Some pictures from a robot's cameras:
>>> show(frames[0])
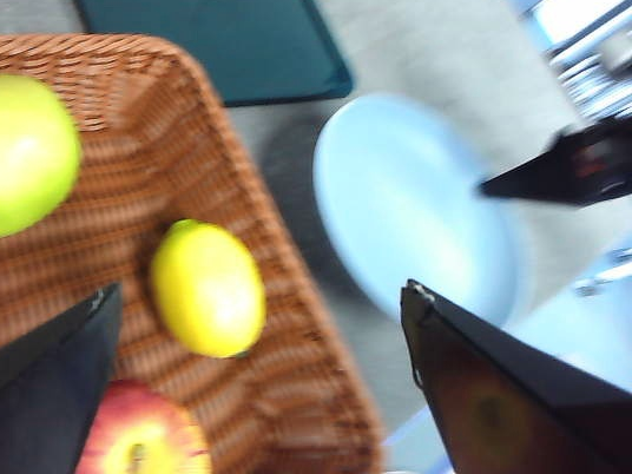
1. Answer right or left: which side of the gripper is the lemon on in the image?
Left
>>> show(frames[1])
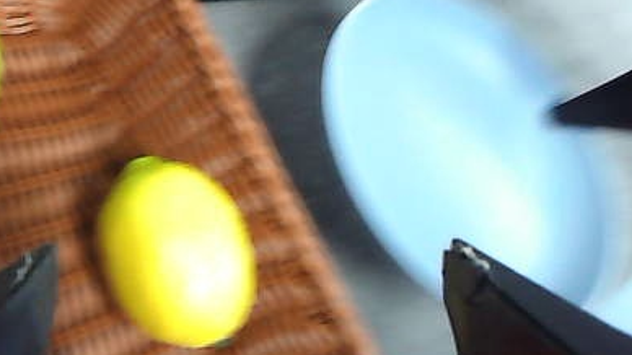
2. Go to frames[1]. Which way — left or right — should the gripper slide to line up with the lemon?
Left
